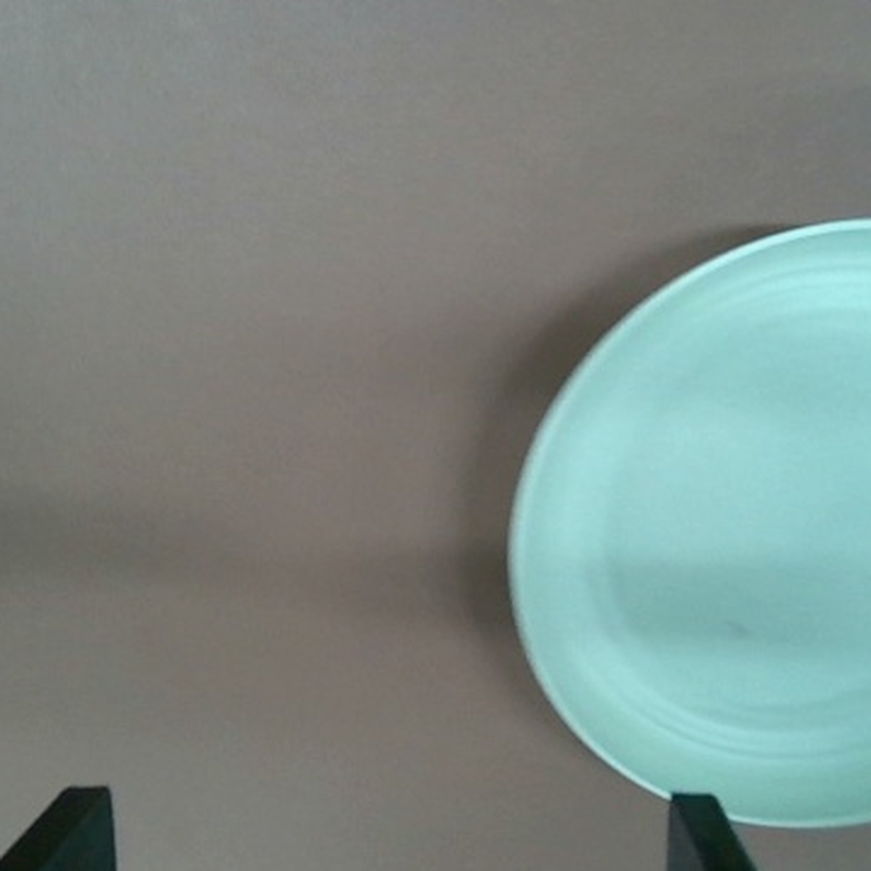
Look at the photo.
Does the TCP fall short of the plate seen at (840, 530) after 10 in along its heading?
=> no
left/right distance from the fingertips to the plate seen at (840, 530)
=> 15.2 cm right
